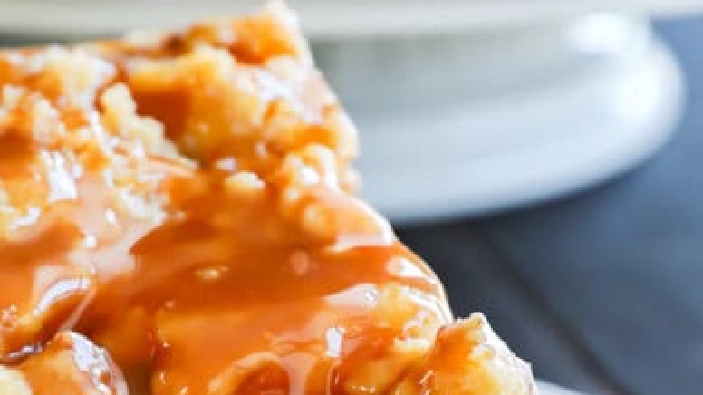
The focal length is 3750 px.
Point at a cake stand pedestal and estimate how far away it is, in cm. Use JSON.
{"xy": [504, 113], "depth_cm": 64.4}
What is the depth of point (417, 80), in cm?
63.7
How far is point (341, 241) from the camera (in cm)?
43.3
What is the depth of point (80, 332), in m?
0.426
